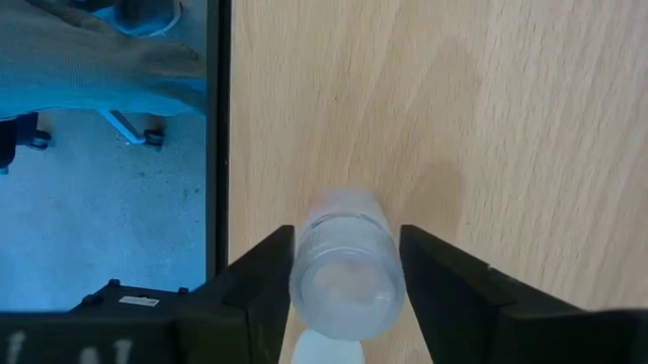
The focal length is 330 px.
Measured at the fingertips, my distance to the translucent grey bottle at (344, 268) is 0.023 m.
